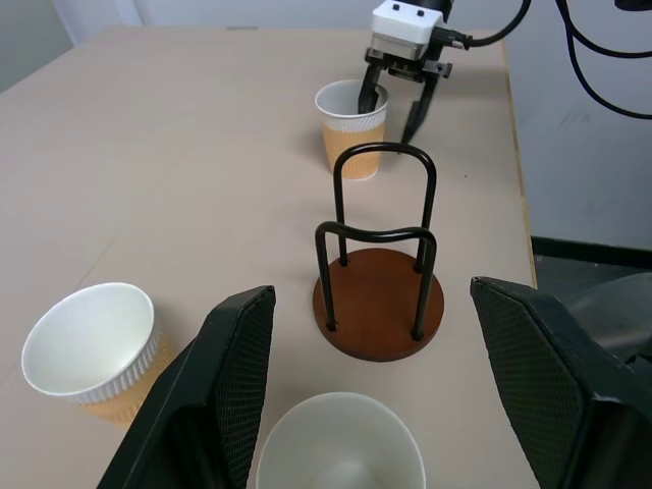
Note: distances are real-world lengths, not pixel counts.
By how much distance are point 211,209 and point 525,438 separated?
0.356m

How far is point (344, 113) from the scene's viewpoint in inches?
16.87

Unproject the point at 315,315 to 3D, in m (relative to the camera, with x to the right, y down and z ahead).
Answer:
(-0.008, 0.052, 0.303)

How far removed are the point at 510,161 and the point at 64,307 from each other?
15.69 inches

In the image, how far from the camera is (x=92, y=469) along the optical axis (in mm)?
249

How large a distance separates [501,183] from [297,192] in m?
0.196

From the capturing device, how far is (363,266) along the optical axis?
324mm

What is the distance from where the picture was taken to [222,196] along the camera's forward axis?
0.402 m

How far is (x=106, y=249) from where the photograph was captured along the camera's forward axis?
1.212 feet

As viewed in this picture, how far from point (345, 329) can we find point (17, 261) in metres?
0.312

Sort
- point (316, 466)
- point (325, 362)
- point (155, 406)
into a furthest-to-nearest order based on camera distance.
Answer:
1. point (325, 362)
2. point (316, 466)
3. point (155, 406)

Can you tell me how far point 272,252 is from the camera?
1.148 feet

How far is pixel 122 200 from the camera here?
1.345 ft

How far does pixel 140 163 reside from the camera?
0.447 m

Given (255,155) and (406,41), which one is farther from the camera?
(255,155)

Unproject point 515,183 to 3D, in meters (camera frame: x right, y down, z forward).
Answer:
(0.182, -0.060, 0.383)

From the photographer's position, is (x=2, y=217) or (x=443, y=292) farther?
(x=2, y=217)

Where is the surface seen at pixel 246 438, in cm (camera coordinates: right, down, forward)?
(-1.5, 3.7, 7.6)

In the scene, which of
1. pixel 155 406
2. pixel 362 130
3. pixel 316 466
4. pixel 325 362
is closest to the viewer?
pixel 155 406

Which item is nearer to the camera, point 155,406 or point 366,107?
point 155,406

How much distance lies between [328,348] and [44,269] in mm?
270

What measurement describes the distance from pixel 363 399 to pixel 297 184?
0.251m

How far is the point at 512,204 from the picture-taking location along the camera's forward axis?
0.366 metres
